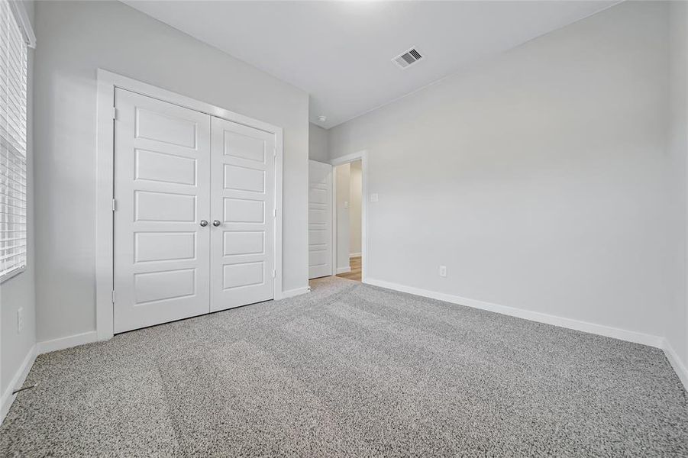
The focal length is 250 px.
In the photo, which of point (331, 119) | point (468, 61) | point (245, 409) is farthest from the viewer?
point (331, 119)

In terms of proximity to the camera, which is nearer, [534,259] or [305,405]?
[305,405]

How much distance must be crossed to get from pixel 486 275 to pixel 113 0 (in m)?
4.19

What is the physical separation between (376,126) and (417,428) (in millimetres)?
3727

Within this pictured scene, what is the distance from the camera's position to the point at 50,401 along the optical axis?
1.25 meters

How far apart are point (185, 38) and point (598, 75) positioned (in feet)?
12.1

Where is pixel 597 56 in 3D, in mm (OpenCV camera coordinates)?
(2139, -1453, 2111)

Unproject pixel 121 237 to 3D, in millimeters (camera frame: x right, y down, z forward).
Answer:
(-1784, 70, 2002)

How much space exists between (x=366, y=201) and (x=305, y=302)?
185 centimetres

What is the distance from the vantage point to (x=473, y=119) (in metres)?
2.84

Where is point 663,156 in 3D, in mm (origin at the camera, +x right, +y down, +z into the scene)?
(2384, -543, 1864)

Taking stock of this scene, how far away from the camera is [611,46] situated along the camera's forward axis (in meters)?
2.05

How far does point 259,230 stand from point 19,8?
82.3 inches

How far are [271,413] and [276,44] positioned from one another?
9.94 ft

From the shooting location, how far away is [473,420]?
1143 millimetres

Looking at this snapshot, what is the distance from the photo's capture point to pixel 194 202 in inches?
93.7

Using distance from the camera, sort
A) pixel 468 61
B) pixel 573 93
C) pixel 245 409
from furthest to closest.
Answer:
pixel 468 61 > pixel 573 93 > pixel 245 409

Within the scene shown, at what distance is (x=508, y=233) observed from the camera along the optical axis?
8.54 feet

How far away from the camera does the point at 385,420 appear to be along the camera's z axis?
1.14m

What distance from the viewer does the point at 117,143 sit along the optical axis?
199 cm

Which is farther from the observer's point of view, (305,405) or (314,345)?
(314,345)

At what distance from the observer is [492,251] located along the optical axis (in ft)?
8.92

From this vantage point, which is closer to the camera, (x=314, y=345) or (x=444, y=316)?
(x=314, y=345)
